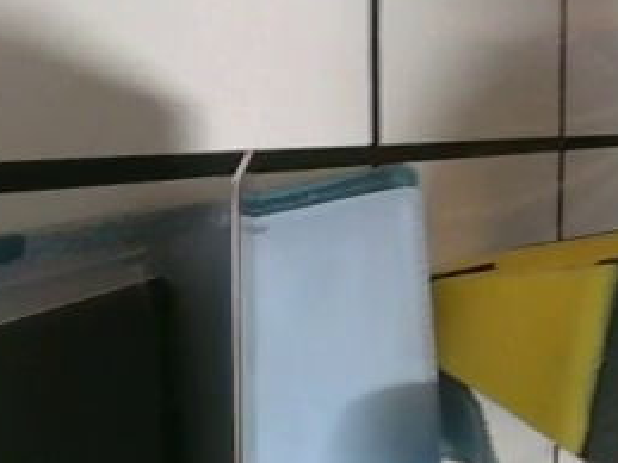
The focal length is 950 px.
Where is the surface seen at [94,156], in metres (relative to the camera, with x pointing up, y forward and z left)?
(0.010, 0.127, 0.029)

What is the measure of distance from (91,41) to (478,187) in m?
0.123

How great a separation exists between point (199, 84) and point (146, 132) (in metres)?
0.013

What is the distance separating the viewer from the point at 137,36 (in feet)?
0.434

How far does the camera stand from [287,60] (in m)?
0.162

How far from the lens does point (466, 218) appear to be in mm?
223

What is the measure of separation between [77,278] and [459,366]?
0.094 metres

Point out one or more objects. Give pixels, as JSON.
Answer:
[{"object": "card", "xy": [239, 342]}, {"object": "pale blue pocket", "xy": [340, 366]}]

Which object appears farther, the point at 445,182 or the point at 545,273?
the point at 445,182

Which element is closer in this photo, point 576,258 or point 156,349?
point 156,349

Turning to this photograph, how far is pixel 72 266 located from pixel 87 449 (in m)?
0.023

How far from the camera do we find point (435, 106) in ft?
0.679

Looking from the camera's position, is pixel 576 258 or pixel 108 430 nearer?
pixel 108 430

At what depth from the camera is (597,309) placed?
0.170m

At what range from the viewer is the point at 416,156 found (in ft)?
0.660

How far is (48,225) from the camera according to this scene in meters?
0.121

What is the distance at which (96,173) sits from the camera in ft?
0.419

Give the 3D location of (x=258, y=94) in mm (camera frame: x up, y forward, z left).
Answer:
(23, 156, 8)
